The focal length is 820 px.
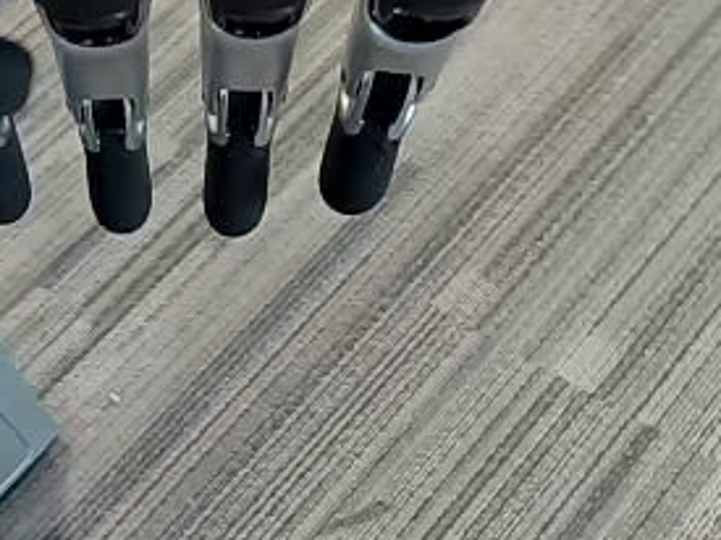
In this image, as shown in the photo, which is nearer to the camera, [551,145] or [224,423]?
[224,423]

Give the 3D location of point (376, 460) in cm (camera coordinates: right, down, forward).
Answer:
(1.3, 13.9, 61.3)

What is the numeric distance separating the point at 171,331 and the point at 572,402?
1.019 ft

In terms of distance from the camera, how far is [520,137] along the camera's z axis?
80.3cm

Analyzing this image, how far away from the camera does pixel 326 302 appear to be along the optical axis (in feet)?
2.29

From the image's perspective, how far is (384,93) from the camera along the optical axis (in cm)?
14.9

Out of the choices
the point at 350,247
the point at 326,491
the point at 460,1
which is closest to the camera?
the point at 460,1

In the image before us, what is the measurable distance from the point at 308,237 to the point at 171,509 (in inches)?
10.70

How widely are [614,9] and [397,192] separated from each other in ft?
0.94

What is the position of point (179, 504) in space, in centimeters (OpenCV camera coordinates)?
(-12.9, 17.1, 58.3)

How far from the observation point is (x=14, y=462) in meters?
0.56

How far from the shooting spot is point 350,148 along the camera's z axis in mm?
172

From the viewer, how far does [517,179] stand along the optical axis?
2.543 ft

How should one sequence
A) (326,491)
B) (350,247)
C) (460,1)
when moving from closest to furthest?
(460,1), (326,491), (350,247)

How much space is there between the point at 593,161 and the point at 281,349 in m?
0.31

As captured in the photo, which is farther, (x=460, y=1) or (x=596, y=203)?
(x=596, y=203)

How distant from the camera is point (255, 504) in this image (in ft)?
1.93

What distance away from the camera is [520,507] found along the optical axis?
59.9cm

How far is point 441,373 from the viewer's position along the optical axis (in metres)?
0.66

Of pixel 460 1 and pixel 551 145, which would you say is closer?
pixel 460 1

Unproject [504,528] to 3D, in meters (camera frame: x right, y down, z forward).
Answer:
(0.100, 0.179, 0.589)

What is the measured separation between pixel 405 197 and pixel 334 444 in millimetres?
243

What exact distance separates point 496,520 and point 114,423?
11.51 inches
